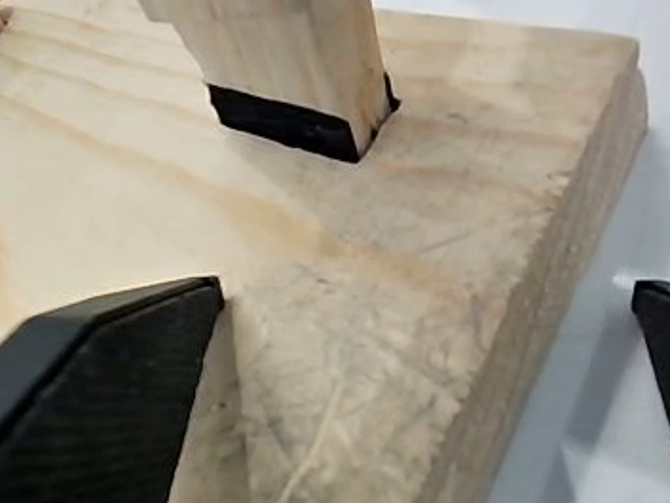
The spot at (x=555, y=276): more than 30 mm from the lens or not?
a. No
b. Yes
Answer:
b
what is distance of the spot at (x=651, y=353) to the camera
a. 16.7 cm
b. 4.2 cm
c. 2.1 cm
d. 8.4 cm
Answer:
d
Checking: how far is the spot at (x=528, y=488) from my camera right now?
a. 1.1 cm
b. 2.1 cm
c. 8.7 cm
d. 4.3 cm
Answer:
c
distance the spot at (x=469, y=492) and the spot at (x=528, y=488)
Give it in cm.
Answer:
1.1 cm.
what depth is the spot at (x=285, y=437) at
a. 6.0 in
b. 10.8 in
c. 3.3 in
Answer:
c
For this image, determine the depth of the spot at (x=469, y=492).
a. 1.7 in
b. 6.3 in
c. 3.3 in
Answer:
c
